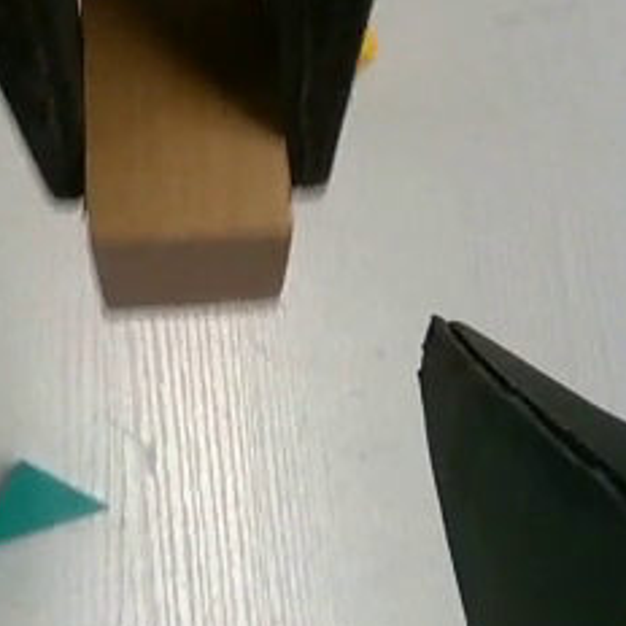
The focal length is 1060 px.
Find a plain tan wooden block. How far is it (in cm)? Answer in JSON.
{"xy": [187, 141], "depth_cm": 13.3}
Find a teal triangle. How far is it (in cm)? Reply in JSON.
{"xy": [31, 500], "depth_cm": 36.2}
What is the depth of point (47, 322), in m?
0.401
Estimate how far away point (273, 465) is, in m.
0.404
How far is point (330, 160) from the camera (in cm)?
13.9
